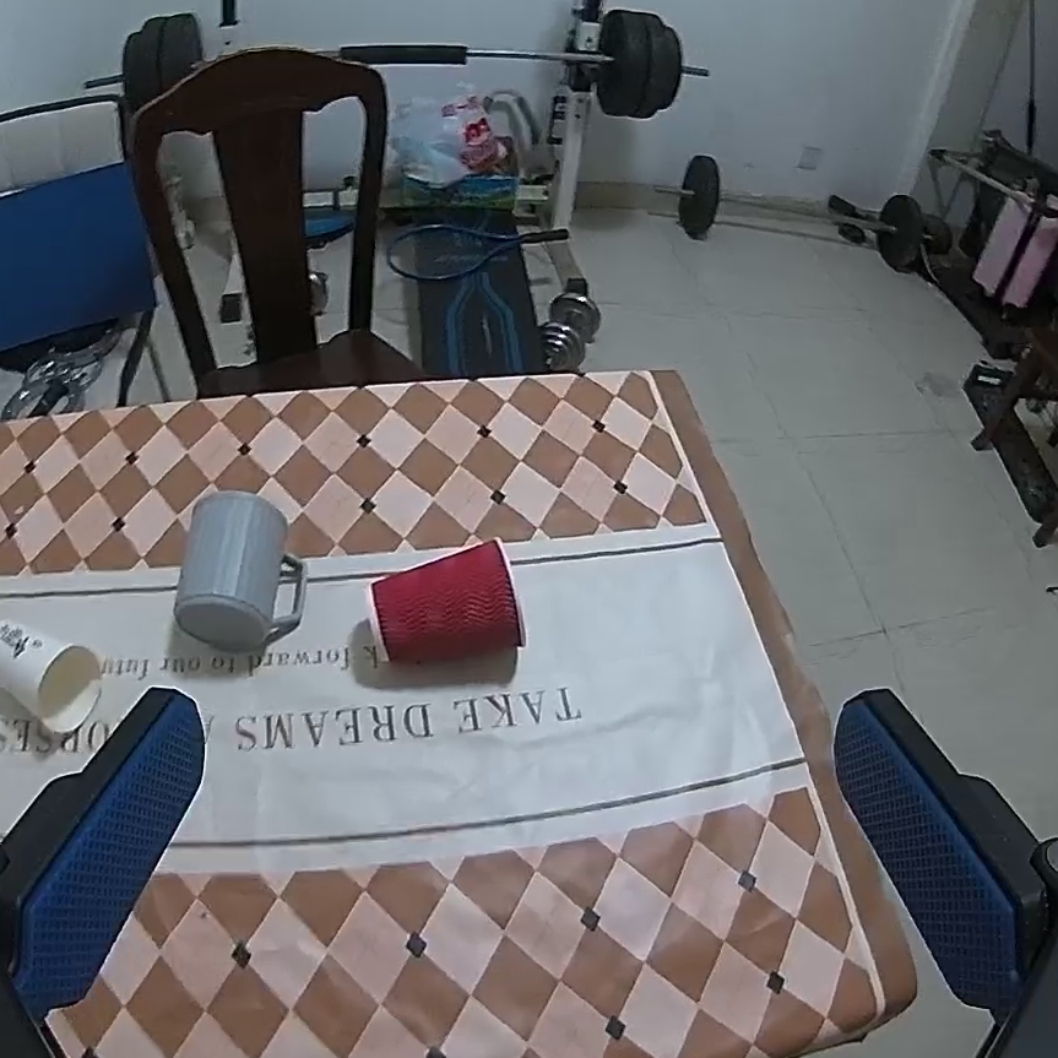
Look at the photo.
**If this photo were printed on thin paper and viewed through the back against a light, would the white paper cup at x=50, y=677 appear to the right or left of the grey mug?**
Right.

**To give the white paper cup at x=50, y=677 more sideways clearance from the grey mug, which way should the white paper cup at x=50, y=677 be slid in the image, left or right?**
Left.

